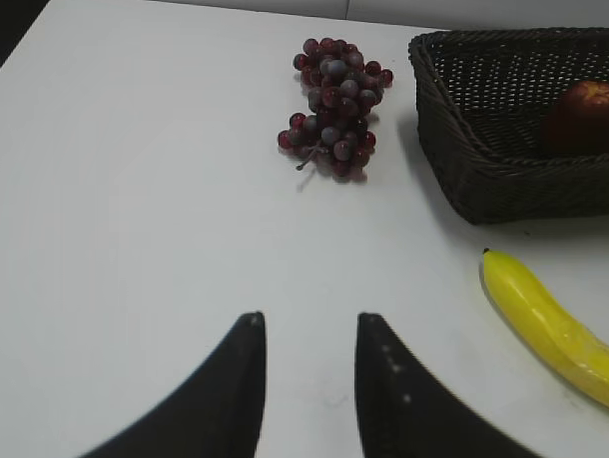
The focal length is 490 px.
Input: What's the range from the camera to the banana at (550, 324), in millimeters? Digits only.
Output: 355
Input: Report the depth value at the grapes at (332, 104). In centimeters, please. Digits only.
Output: 44.4
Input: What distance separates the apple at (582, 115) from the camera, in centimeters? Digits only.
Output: 44.8
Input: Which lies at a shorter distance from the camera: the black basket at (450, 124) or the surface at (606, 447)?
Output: surface at (606, 447)
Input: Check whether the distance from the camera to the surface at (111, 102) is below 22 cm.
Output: No
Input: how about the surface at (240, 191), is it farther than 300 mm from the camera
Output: Yes
